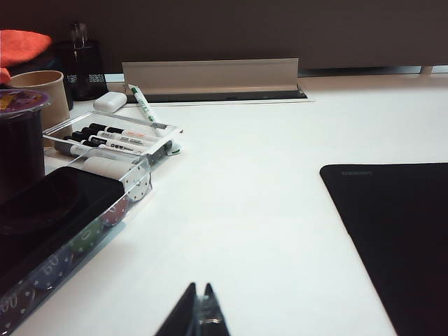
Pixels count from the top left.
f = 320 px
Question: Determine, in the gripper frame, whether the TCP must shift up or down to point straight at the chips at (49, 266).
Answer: Down.

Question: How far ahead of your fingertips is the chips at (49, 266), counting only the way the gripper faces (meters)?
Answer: Approximately 0.111 m.

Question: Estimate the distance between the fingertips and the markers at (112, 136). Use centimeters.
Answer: Approximately 40.1 cm.

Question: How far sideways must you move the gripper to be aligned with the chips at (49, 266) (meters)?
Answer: 0.129 m to the left.

